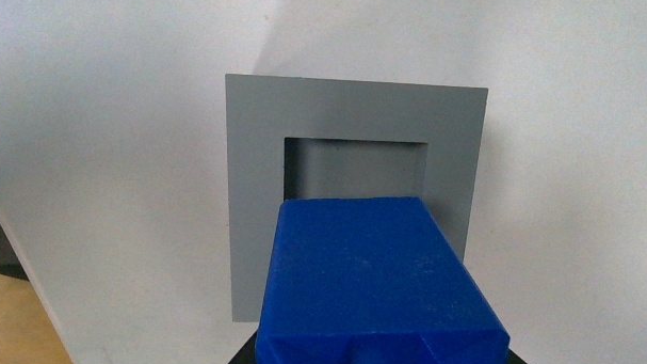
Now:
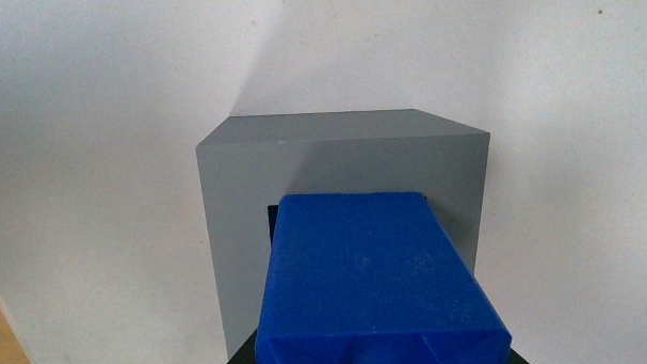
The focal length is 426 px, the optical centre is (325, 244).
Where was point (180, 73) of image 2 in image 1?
[202, 66]
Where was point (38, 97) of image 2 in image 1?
[77, 97]
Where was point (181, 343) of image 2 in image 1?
[211, 328]
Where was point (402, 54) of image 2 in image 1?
[401, 35]
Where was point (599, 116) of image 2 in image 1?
[591, 79]
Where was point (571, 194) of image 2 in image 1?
[574, 156]
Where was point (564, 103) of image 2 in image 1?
[556, 69]
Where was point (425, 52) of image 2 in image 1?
[423, 31]
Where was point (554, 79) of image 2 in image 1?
[544, 47]
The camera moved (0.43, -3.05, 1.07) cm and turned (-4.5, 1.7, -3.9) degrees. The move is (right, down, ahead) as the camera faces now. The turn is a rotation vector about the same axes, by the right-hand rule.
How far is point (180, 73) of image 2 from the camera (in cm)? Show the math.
In image 1: (202, 66)
Lens distortion: small
Corrected for the turn = (202, 66) rotated by (4.5, -1.7, 3.9) degrees = (197, 15)
Shift in y = 15 − 73 = -58 px
Pixels from centre = 15 − 244 = -229 px
Depth = (focal length × move down − pixels from centre × move ahead) / shift = (426 × (-3.05) − (-229) × 1.07) / (-58) = (-1299.3 − (-245.03)) / (-58) = -1054.27 / (-58) = 18.2 cm
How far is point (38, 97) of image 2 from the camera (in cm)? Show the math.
In image 1: (77, 97)
Lens distortion: small
Corrected for the turn = (77, 97) rotated by (4.5, -1.7, 3.9) degrees = (64, 37)
Shift in y = 37 − 97 = -60 px
Pixels from centre = 37 − 244 = -207 px
Depth = (focal length × move down − pixels from centre × move ahead) / shift = (426 × (-3.05) − (-207) × 1.07) / (-60) = (-1299.3 − (-221.49)) / (-60) = -1077.81 / (-60) = 18.0 cm
